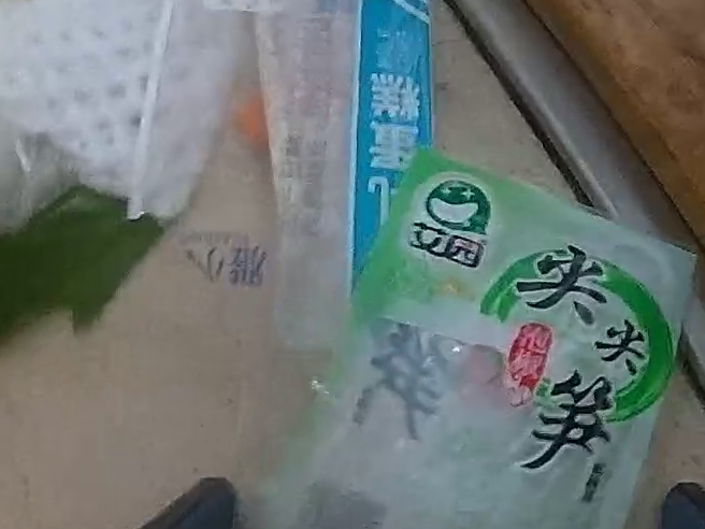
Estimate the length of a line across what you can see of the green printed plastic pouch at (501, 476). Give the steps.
Actual size ~ 6.8 cm
Edges: (306, 409), (628, 520)
Size in the image = sqrt((628 - 306)**2 + (520 - 409)**2) = 341 px
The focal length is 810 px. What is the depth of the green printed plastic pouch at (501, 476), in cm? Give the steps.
Depth = focal length * actual size / size in the image = 810 * 6.8 / 341 = 16.2 cm
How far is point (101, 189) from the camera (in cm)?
17.6
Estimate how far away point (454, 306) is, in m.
0.166
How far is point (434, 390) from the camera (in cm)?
16.1
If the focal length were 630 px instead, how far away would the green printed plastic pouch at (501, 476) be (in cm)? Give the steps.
Depth = focal length * actual size / size in the image = 630 * 6.8 / 341 = 12.6 cm
